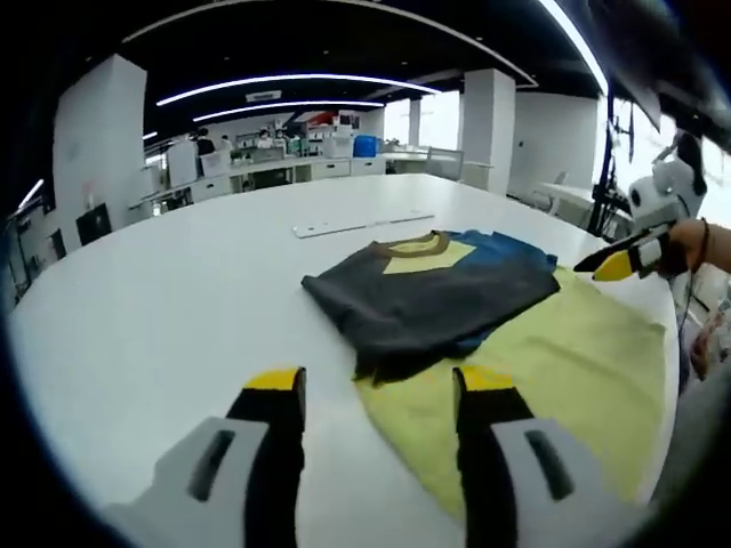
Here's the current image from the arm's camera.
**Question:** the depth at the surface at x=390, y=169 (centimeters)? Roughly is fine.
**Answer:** 326 centimeters.

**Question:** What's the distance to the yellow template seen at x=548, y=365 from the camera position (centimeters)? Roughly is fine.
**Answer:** Looks like 16 centimeters.

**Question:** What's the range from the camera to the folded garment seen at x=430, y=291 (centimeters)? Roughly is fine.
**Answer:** Around 26 centimeters.

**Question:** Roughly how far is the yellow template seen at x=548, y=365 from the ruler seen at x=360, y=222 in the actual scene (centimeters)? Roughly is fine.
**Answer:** About 40 centimeters, straight-line.

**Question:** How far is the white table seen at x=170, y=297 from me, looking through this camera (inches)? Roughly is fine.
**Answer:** Depth: 9 inches.

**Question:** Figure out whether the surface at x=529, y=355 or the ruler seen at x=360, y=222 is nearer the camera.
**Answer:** The surface at x=529, y=355 is nearer the lens.

